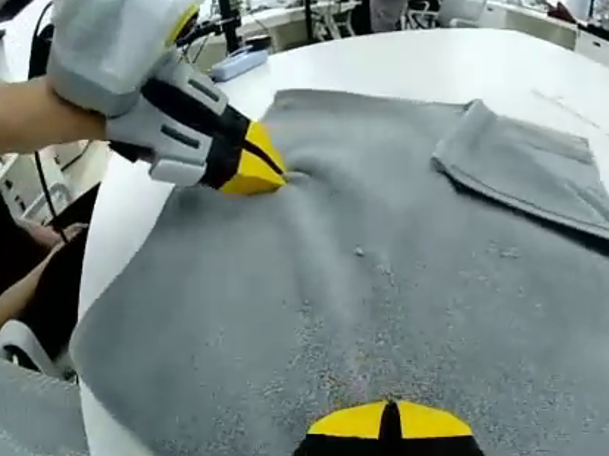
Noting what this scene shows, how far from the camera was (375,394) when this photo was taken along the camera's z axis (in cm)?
11.1

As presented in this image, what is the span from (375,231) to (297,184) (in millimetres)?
72

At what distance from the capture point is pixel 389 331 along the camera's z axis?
0.425 feet

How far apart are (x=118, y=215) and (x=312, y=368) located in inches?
10.03

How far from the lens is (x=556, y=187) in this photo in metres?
0.168

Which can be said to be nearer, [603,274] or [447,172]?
[603,274]

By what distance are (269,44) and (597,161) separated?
0.586 metres

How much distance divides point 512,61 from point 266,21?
5.867 ft

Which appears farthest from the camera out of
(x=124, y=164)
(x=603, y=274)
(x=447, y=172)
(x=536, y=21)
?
(x=536, y=21)

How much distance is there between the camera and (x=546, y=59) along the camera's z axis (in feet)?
1.507

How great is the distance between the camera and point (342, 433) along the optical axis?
0.077 m

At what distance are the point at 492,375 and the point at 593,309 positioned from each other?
0.074 meters

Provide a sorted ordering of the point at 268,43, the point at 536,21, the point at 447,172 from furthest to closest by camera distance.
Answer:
the point at 536,21 > the point at 268,43 > the point at 447,172

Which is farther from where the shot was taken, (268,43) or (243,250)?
(268,43)

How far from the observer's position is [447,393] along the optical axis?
0.103 meters

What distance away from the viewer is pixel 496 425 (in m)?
0.087

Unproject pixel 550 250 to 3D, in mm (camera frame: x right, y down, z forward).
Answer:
(139, 10, 137)

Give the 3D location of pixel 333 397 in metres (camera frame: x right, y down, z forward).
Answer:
(0.009, 0.070, 0.115)

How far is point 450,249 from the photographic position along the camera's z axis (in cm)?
15.3

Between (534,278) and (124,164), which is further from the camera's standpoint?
(124,164)

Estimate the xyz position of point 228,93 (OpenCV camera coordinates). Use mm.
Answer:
(-128, -211, 452)

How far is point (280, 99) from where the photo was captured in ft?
1.129

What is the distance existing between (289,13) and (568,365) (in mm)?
2241
